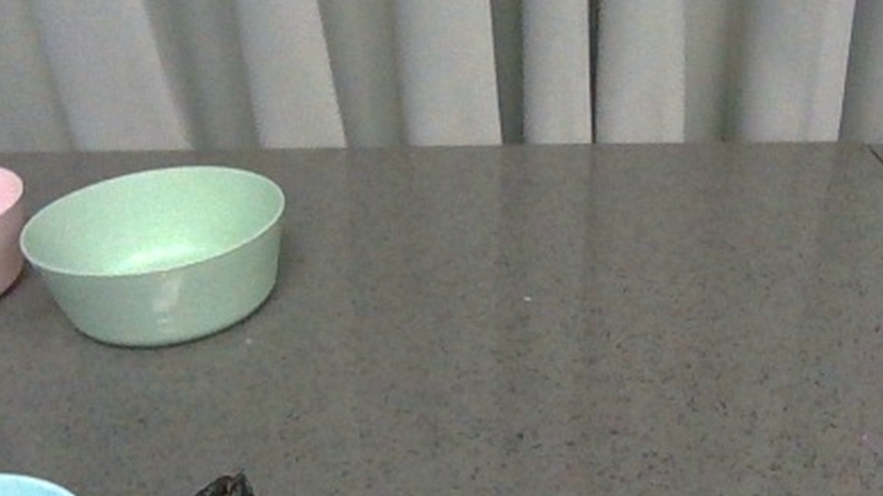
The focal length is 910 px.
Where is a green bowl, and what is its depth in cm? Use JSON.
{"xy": [151, 251], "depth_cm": 47.5}
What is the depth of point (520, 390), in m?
0.377
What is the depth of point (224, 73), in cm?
62.5
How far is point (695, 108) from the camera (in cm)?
64.0
